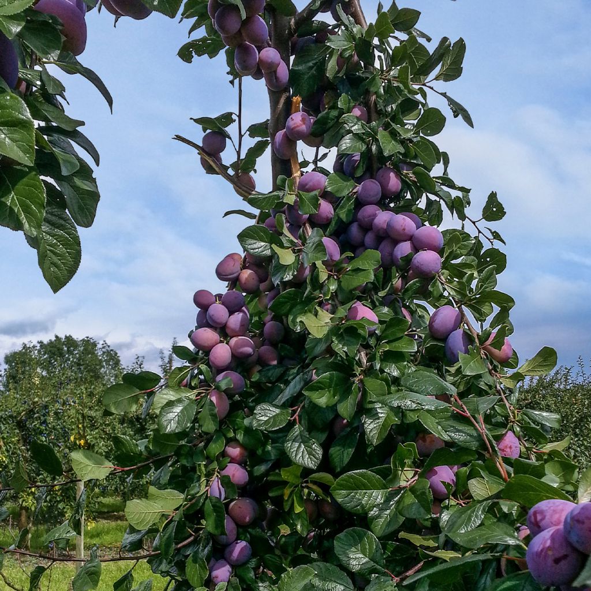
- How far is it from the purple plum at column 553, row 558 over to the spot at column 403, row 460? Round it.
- ~0.25m.
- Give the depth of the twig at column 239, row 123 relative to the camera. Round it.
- ~1.45m.
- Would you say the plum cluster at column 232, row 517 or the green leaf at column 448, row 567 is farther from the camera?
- The plum cluster.
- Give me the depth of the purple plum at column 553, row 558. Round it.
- ~0.76m.
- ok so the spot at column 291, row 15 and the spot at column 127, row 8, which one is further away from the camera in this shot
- The spot at column 291, row 15.
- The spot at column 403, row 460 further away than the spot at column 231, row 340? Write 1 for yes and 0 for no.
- 0
